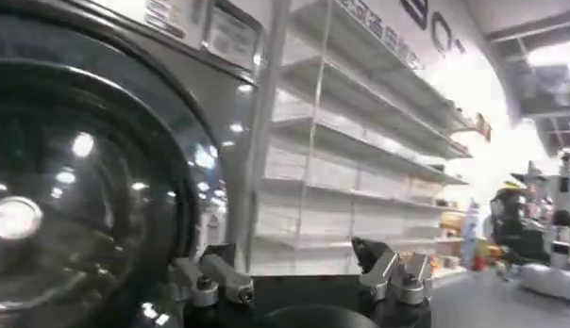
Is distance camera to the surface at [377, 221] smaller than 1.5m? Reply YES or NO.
NO.

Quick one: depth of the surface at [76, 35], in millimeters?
The surface at [76, 35] sits about 401mm away.

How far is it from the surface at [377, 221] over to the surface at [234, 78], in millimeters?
Around 1837mm.

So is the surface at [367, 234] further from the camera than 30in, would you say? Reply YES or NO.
YES.

